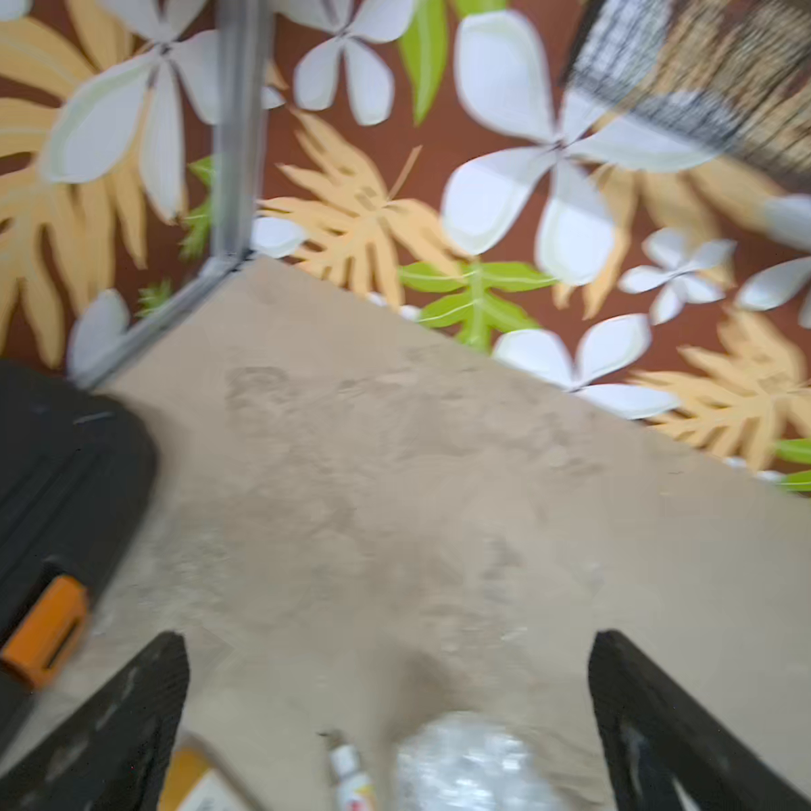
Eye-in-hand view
What is the depth value of the white bottle? (in inches) Format: JSON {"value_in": 10.0}
Exercise: find the lateral displacement from the fingertips to the white bottle. (in inches) Format: JSON Use signs: + is right. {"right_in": -1.1}
